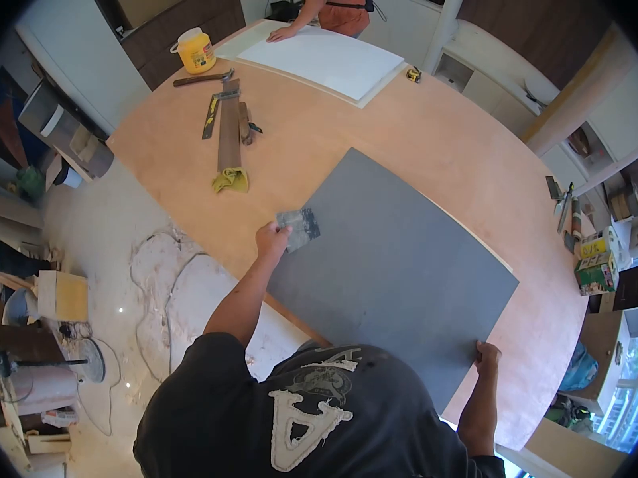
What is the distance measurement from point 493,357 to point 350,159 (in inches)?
27.98

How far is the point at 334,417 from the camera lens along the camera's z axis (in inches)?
7.50

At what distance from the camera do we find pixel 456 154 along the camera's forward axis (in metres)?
0.754

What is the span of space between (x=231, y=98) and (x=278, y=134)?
309 mm

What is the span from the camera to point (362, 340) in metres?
0.581

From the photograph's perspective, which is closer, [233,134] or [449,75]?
[233,134]

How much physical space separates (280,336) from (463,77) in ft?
8.829

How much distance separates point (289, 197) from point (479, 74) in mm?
2304

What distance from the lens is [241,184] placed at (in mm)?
712

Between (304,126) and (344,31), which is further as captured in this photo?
(344,31)

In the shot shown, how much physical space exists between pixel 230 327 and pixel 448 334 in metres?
0.566

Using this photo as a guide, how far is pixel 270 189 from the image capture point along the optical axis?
71.1 cm

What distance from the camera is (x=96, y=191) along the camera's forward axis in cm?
156.0

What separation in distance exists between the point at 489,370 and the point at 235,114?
1.171 metres

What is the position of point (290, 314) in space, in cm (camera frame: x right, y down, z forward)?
(-7.4, 19.1, 60.3)

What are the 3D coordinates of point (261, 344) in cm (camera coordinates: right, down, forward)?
(-34.4, 63.0, 134.3)

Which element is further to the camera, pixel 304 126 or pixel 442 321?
pixel 304 126

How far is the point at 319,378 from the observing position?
253 millimetres

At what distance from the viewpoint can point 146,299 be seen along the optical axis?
1.353 m

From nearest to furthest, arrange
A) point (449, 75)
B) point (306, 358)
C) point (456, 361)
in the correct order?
1. point (306, 358)
2. point (456, 361)
3. point (449, 75)

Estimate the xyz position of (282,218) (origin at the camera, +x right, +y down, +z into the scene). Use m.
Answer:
(-0.096, -0.055, 0.648)

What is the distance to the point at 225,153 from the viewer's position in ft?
2.432

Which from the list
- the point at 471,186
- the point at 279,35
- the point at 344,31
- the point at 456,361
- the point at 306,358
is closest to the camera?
the point at 306,358
